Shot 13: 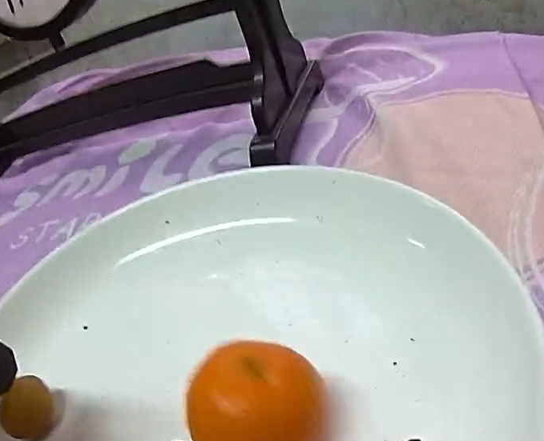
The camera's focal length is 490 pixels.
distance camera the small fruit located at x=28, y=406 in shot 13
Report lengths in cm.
The small fruit located at x=28, y=406 in shot 13 sits about 18.1 centimetres away.

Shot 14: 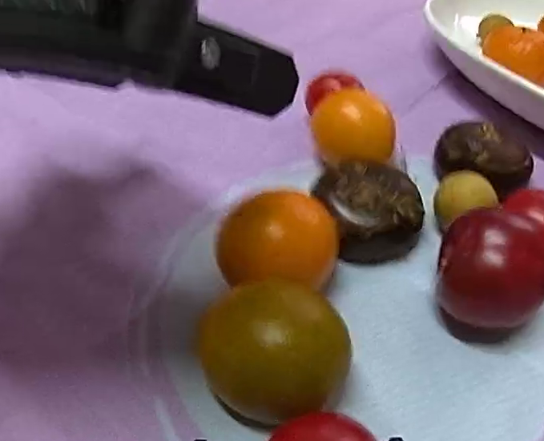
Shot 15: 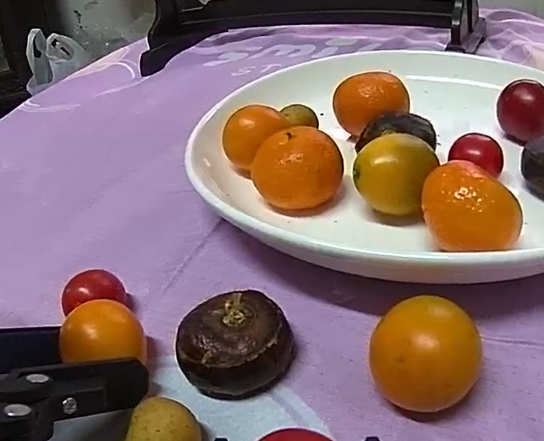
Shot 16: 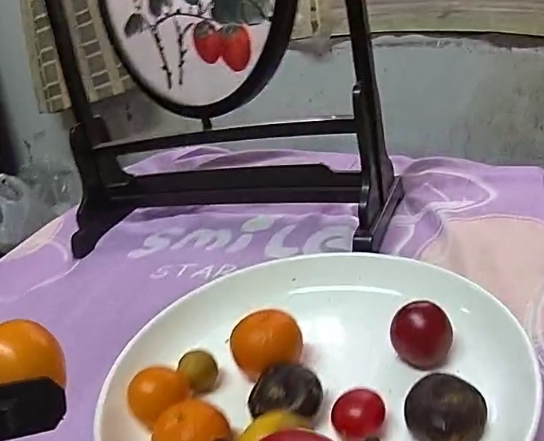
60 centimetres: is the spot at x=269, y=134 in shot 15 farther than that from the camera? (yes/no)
No.

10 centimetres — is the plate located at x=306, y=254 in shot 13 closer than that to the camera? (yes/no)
No.

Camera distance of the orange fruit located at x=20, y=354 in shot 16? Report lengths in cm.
I'd say 14.9 centimetres.

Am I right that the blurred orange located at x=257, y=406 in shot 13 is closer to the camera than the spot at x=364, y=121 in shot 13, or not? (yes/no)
Yes.

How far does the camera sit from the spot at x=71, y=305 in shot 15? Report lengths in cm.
Looks like 19.7 centimetres.

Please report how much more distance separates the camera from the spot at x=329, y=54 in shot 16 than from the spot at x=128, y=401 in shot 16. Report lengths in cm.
78.1 centimetres more distance.

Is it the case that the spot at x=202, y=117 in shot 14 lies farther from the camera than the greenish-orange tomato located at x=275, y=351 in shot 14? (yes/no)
Yes.

